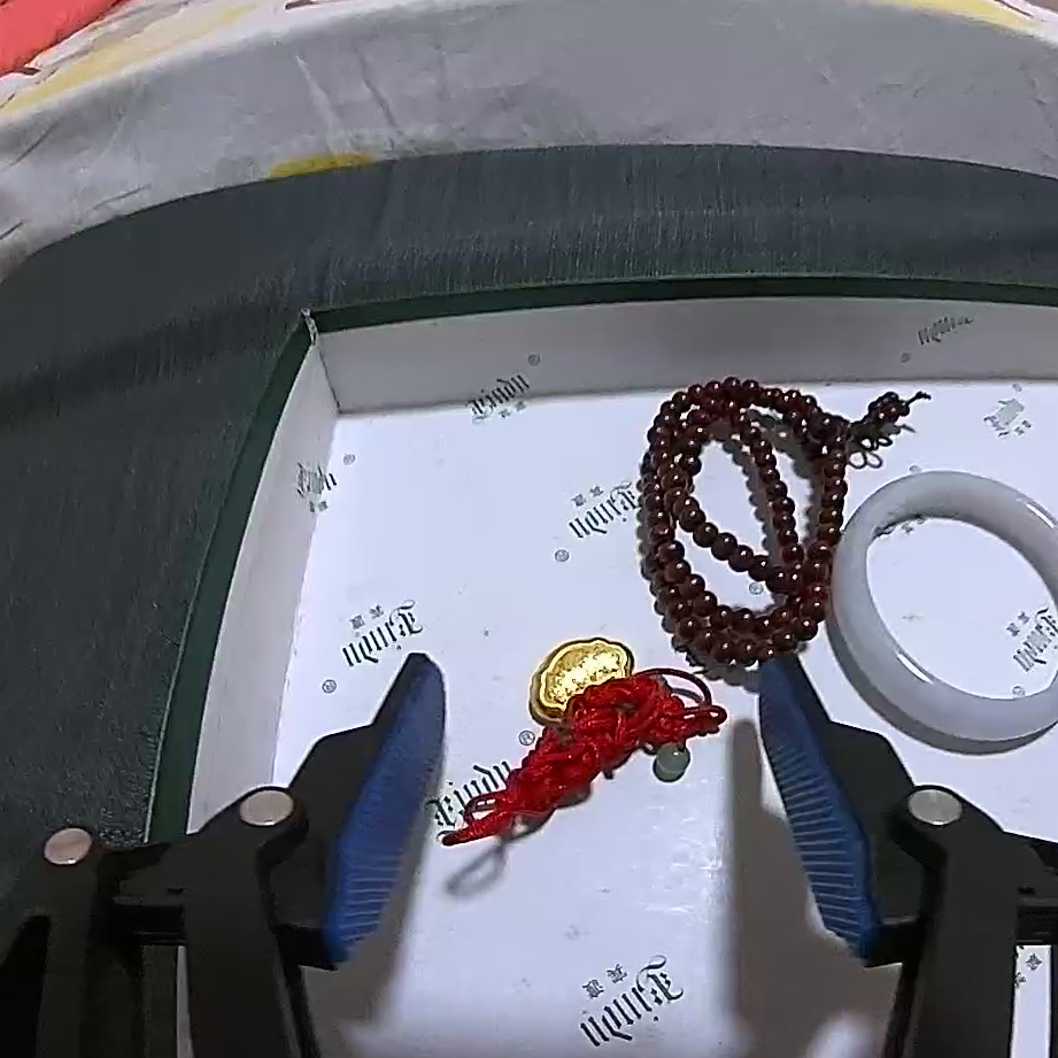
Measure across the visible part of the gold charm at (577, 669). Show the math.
Actual size ≈ 2.1 cm
Edge pixels: (529, 700), (621, 643)
Size in pixels = √((621 - 529)² + (700 - 643)²) = 108 px
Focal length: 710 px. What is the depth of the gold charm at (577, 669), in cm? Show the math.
Depth = focal length × actual size / size in pixels = 710 × 2.1 / 108 = 13.8 cm
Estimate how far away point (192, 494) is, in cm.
17.7
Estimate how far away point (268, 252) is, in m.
0.280
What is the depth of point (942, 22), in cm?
30.1
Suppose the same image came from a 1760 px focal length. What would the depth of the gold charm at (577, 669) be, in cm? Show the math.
Depth = focal length × actual size / size in pixels = 1760 × 2.1 / 108 = 34.2 cm
